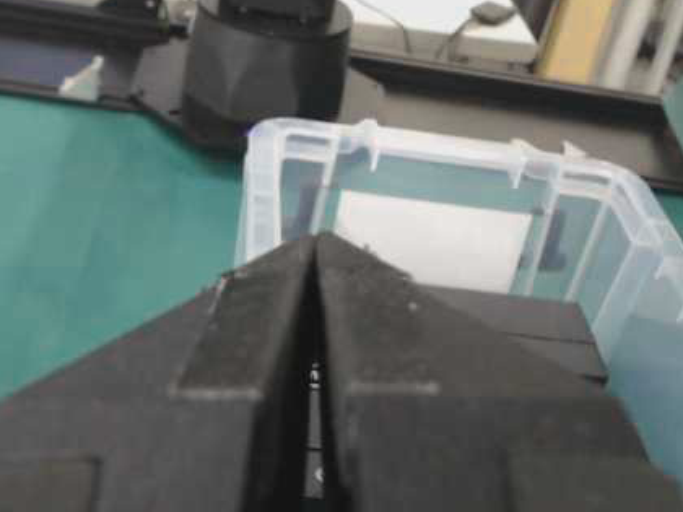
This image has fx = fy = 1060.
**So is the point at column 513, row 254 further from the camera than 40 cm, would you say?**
yes

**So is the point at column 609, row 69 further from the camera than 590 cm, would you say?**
no

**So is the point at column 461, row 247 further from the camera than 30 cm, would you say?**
yes

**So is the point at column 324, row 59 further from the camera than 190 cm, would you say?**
no

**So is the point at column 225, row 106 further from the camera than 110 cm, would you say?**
no

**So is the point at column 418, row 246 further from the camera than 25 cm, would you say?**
yes

